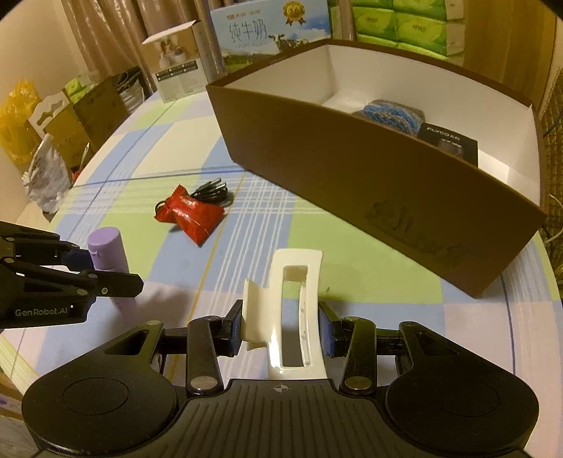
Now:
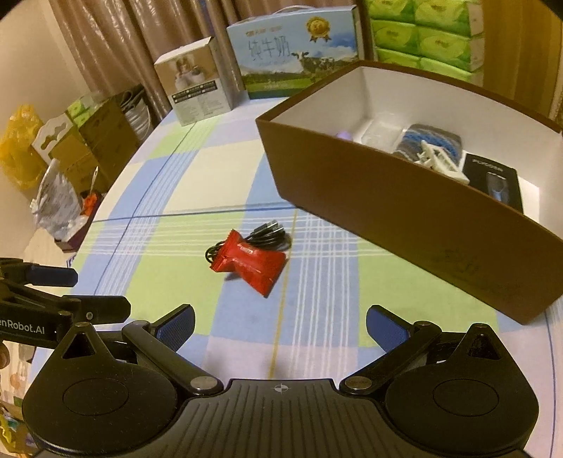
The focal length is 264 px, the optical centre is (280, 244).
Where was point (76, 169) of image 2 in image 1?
[69, 144]
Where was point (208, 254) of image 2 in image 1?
[158, 208]
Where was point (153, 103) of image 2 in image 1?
[148, 84]
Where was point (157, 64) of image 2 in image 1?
[143, 44]
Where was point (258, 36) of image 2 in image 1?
[238, 19]
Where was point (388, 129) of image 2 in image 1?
[352, 105]
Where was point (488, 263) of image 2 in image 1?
[421, 215]
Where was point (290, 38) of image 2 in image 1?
[267, 21]
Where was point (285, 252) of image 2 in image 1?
[225, 208]
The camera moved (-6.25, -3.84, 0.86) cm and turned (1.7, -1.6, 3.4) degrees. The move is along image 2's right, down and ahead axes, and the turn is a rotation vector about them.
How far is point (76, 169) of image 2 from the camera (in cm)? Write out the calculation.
In image 1: (69, 144)
Lens distortion: too large to triangulate
Estimated depth ≈ 90.5 cm
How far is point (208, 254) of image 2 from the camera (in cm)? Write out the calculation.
In image 1: (158, 208)
Lens distortion: too large to triangulate
Estimated depth ≈ 29.2 cm
